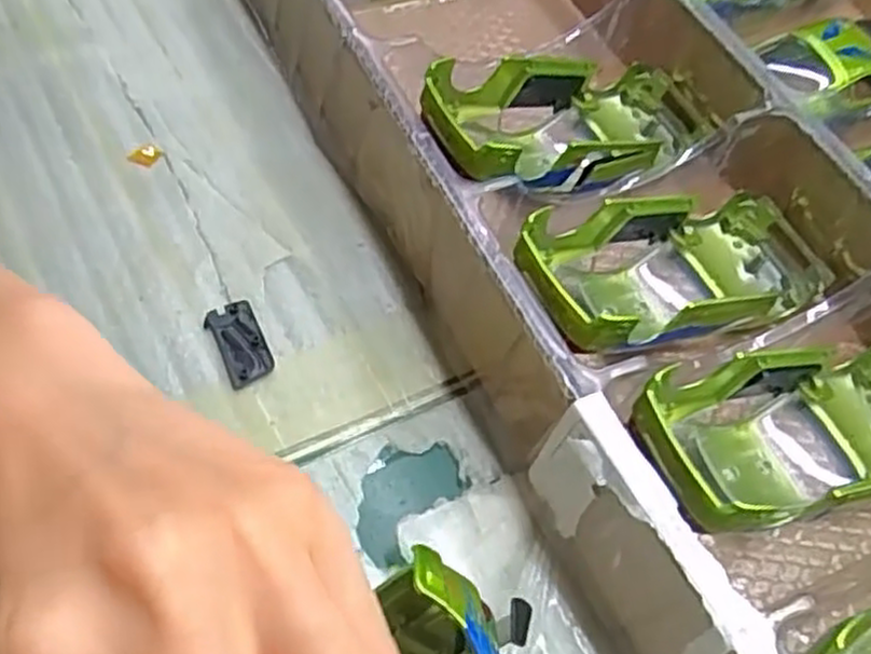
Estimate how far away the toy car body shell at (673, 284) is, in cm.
30.3
